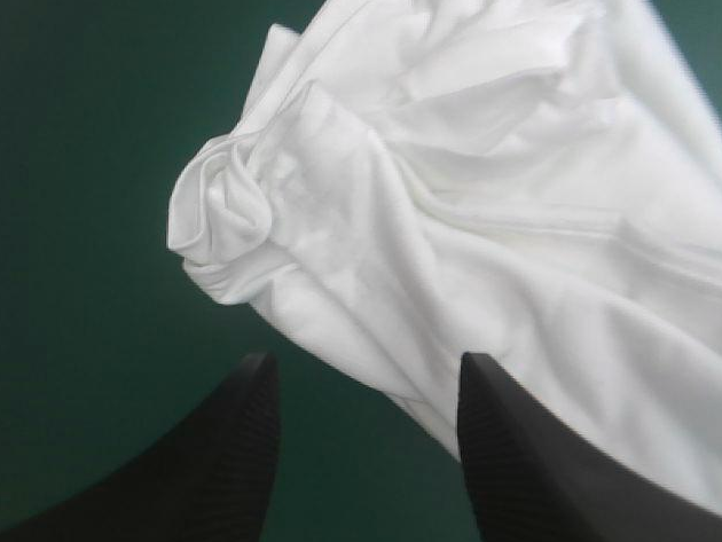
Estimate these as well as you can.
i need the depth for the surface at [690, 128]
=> 19.1 cm
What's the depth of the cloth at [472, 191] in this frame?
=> 21.1 cm
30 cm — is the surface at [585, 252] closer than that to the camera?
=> yes
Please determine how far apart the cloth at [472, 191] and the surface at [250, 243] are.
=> 9.0 cm
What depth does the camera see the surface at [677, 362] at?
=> 18.5 cm
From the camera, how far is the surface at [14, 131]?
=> 32.1 cm
